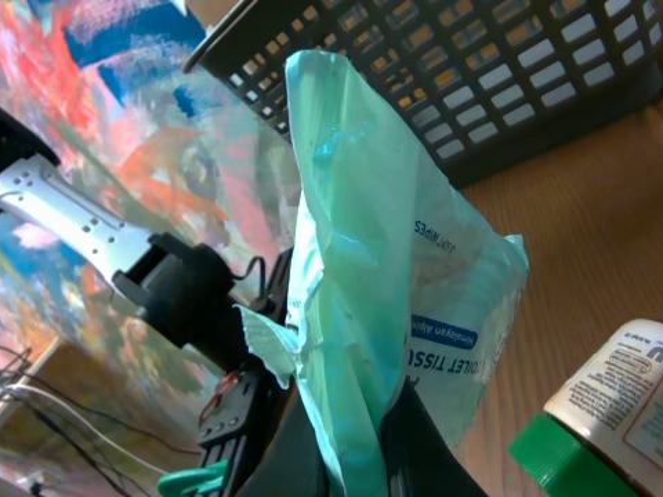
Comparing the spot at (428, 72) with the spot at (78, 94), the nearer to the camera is the spot at (428, 72).
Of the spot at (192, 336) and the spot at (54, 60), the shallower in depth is the spot at (192, 336).
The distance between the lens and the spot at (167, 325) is 16.1 inches.
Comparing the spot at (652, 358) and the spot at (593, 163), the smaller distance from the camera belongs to the spot at (652, 358).
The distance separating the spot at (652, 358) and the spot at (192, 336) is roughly 14.7 inches.
